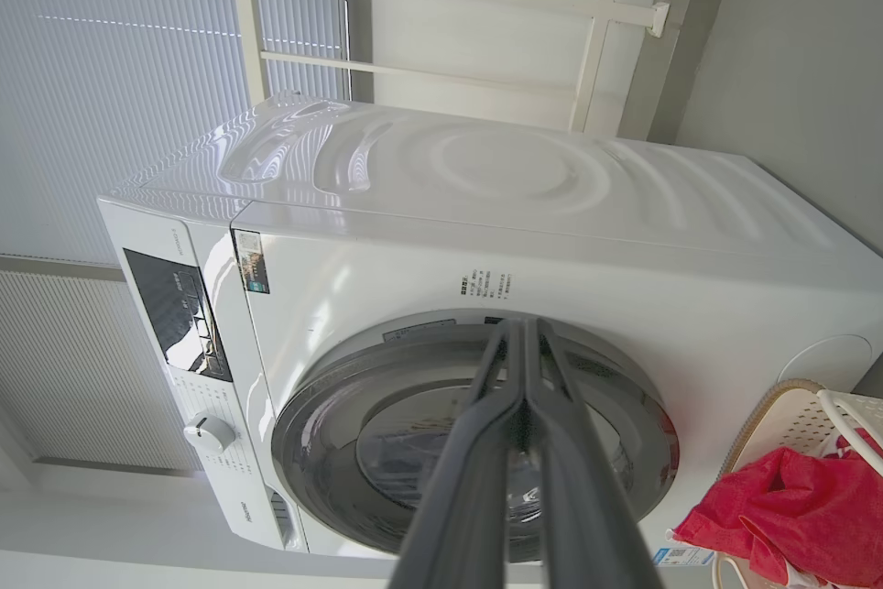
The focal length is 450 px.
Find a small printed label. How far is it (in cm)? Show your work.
Position in the image: (484, 283)
Edge pixels: (460, 282), (512, 286)
Size in pixels = √((512 − 460)² + (286 − 282)²) = 52 px
True size ≈ 4.9 cm
Distance from the camera = focal length × true size / size in pixels = 450 × 4.9 / 52 = 42.4 cm
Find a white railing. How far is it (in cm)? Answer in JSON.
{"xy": [602, 8], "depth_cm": 106.9}
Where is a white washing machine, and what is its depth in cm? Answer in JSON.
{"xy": [337, 237], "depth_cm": 40.1}
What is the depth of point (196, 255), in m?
0.414
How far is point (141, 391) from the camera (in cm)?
171.6
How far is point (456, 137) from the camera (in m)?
0.614
